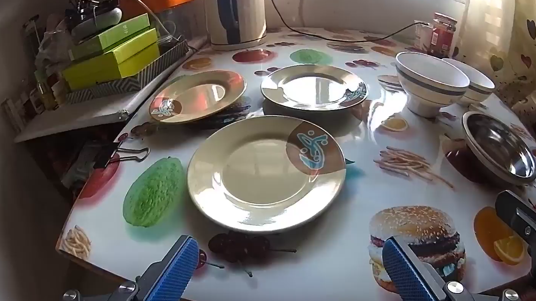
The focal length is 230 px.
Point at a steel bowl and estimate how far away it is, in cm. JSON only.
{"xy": [487, 138], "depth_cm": 23.5}
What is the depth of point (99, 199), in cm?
20.3
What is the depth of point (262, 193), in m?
0.20
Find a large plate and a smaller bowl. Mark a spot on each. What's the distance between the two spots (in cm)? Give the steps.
Large plate: at (265, 174), depth ≈ 21.8 cm
Smaller bowl: at (432, 83), depth ≈ 22.1 cm
Gap across the image ≈ 21.8 cm
Depth gap = 22.1 − 21.8 = 0.3 cm
Distance = √(gap across the image² + depth gap²) = √(21.8² + 0.3²) = 21.8 cm
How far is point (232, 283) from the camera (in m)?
0.15
